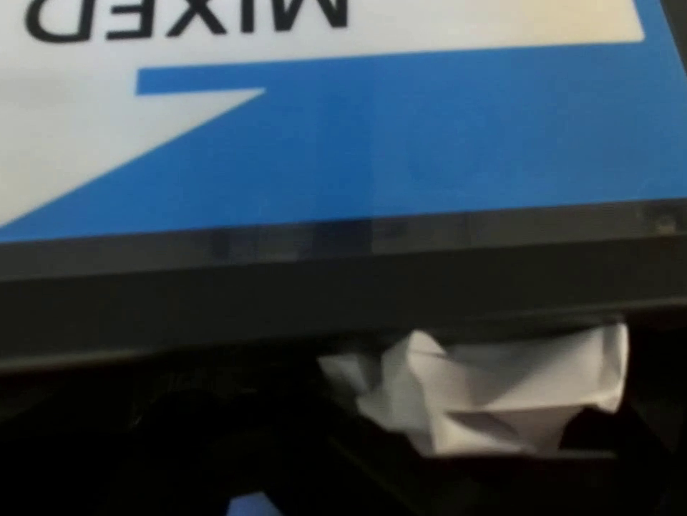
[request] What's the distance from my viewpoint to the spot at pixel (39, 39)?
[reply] Approximately 11.6 cm.
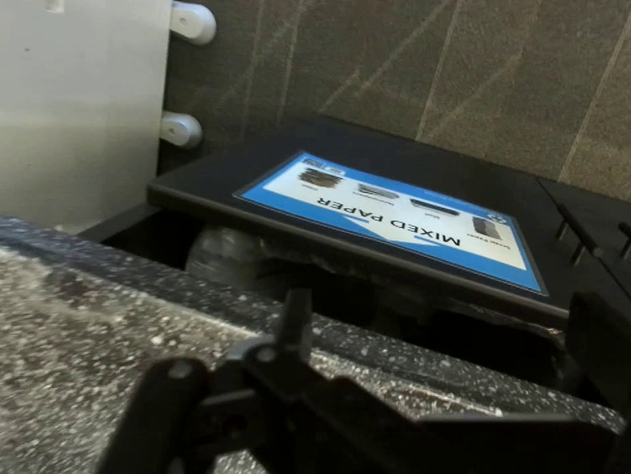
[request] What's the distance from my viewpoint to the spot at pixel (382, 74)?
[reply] Approximately 101.2 cm.
